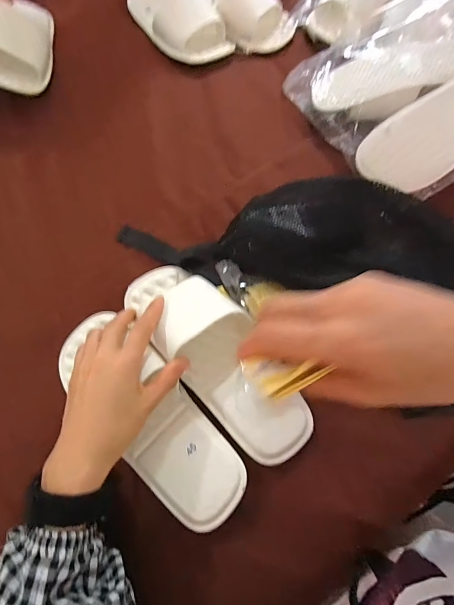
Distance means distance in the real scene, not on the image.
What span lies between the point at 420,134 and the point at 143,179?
35.9 centimetres

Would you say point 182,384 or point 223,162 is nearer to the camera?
point 182,384

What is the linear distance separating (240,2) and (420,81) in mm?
308

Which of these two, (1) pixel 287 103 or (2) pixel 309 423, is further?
(1) pixel 287 103

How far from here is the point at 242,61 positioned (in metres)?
0.560

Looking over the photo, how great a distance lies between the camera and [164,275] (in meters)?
0.386

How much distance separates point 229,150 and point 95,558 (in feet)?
1.572

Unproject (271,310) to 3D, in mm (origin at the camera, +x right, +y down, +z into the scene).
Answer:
(26, 5, 213)

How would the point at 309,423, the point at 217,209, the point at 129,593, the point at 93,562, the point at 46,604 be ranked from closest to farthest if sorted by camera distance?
1. the point at 46,604
2. the point at 93,562
3. the point at 129,593
4. the point at 309,423
5. the point at 217,209

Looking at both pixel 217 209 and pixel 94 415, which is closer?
pixel 94 415

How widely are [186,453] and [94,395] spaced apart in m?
0.108

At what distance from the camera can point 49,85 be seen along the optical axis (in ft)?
1.728

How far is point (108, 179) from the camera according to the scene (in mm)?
461

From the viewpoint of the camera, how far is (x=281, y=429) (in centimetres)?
31.8

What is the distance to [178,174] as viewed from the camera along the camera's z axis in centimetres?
46.5

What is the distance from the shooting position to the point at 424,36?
20.73 inches

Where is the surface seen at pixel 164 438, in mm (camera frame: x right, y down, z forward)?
(-63, 133, 314)

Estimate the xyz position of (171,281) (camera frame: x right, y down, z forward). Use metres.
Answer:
(-0.067, -0.024, 0.383)

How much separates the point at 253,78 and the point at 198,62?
9.3cm

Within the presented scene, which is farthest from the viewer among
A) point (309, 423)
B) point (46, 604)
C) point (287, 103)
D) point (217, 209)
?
point (287, 103)

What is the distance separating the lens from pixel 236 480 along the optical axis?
0.295m

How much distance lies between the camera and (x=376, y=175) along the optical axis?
1.470 ft

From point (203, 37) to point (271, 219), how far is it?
41.6 cm
